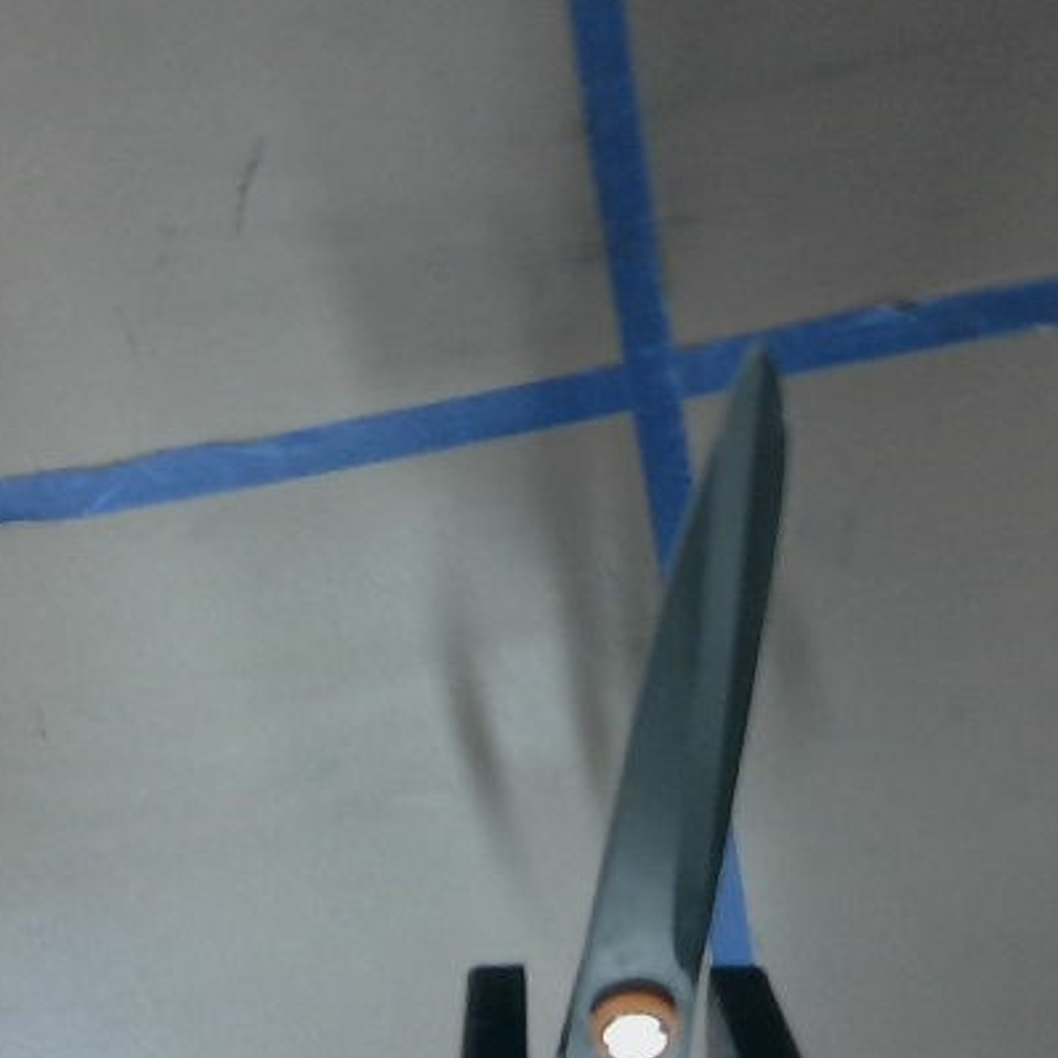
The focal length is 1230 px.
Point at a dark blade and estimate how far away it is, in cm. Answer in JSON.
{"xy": [657, 883], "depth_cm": 13.6}
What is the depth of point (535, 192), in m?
0.235
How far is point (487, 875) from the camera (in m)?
0.296
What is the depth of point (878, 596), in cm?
26.8
